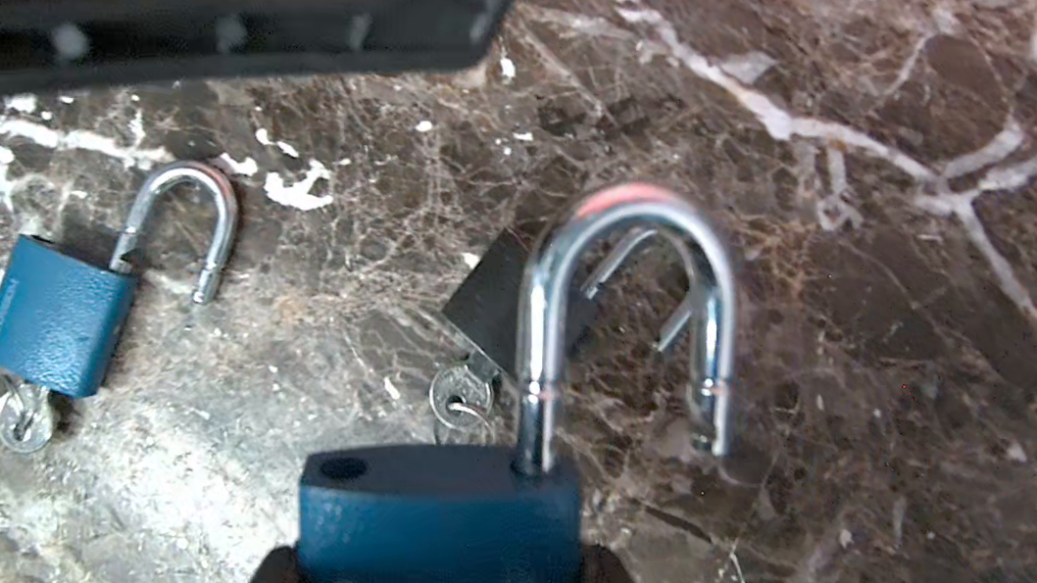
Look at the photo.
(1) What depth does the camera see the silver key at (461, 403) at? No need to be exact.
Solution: 7 in
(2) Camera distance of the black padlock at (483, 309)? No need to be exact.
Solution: 7 in
